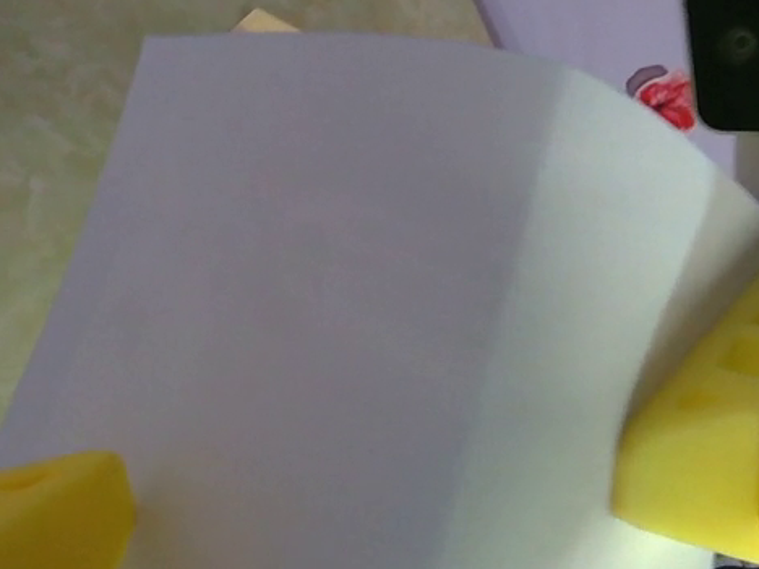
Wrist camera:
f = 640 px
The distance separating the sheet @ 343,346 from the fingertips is 2.4 centimetres.
